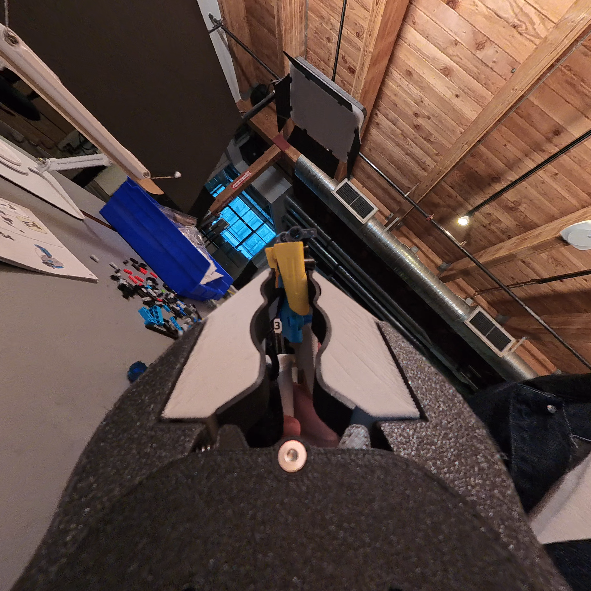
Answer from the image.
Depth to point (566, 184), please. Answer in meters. 2.23 meters
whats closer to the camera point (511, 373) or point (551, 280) Point (551, 280)
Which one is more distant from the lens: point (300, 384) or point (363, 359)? Point (300, 384)
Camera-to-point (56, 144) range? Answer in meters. 2.96 meters
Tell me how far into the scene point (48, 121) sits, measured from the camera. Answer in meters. 2.70 meters
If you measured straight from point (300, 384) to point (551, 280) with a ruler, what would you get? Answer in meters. 4.00 meters
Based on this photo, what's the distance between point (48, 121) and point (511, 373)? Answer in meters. 6.57 meters
